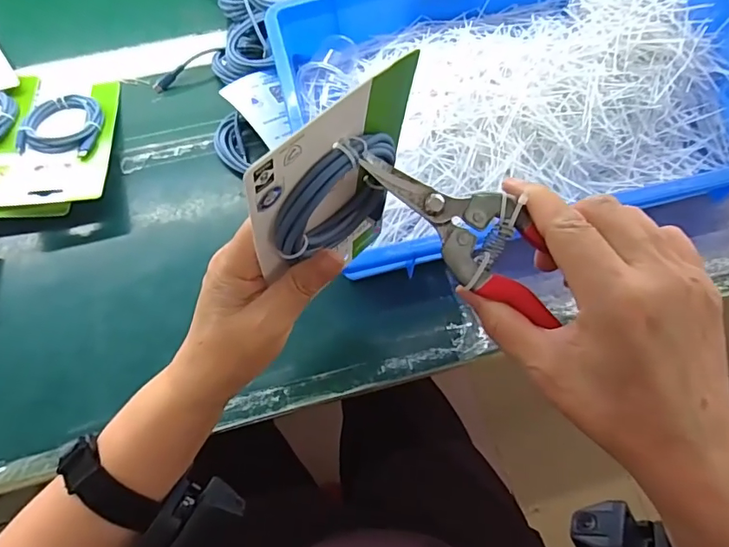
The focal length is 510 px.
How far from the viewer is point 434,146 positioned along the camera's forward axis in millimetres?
466

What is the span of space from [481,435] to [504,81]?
2.917ft

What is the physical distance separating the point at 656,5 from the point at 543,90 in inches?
6.27

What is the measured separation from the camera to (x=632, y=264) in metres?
0.213

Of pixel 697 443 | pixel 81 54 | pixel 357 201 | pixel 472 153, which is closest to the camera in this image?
pixel 697 443

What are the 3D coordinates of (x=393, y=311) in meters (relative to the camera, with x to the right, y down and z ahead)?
(0.026, 0.033, 0.456)

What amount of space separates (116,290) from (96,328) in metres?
0.036

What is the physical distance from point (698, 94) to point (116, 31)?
656 mm

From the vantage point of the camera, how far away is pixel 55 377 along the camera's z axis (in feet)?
1.454

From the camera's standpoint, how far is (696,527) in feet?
0.713

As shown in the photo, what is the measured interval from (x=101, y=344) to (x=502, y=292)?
36.8 cm

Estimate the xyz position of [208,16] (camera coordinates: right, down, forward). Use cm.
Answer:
(-19.7, -32.6, 63.1)

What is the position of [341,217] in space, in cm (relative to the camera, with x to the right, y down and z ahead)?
(-1.3, -3.3, 29.4)

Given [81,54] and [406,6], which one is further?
[81,54]

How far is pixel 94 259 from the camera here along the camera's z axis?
47.9cm

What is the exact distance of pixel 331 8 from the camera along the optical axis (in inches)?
19.68

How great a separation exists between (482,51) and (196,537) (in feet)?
1.531

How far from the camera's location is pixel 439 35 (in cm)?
52.2

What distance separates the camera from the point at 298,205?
0.234 m

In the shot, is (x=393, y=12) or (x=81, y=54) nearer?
(x=393, y=12)

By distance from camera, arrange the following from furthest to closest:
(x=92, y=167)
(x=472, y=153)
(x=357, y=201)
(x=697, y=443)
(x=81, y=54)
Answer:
(x=81, y=54) → (x=92, y=167) → (x=472, y=153) → (x=357, y=201) → (x=697, y=443)

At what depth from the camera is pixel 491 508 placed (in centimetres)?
52.4

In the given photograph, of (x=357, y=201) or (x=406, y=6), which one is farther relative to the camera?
(x=406, y=6)
